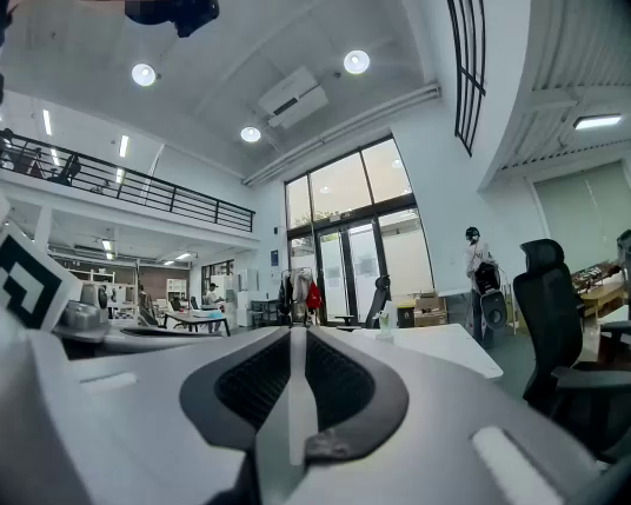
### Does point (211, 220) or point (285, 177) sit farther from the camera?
Point (285, 177).

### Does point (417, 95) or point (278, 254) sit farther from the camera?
Point (278, 254).

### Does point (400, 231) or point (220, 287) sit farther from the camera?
Point (220, 287).

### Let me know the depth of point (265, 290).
15.9 ft.

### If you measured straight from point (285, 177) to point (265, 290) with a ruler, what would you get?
11.2 ft.

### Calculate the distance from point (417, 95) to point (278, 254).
16.6 ft.

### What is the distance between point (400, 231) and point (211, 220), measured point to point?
15.5 ft.

